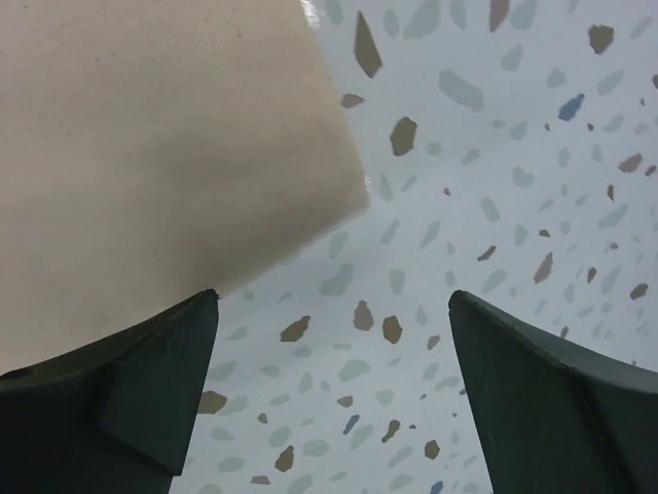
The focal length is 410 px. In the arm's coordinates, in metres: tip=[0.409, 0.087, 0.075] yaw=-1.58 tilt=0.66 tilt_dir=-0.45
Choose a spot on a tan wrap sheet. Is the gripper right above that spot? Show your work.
Tan wrap sheet: at (177, 146)
Spot straight below the gripper: (297, 257)
Gap right in the picture ≈ -0.050 m
Gap up in the picture ≈ 0.054 m
Picture right, in the arm's axes = (cos(yaw), sin(yaw)) = (cos(-1.58), sin(-1.58)) = (-0.009, -1.000)
Picture up, in the arm's axes = (-sin(yaw), cos(yaw)) = (1.000, -0.009)
Move = gap right × picture right + gap up × picture up = -0.050 × (-0.009, -1.000) + 0.054 × (1.000, -0.009) = (0.054, 0.050) m
Target = tip + move = (0.409, 0.087) + (0.054, 0.050) = (0.463, 0.137) m
Distance to move = √(0.054² + 0.050²) = 0.074 m
Lined up (within 0.02 m)? 0.074 ≥ 0.02, so no
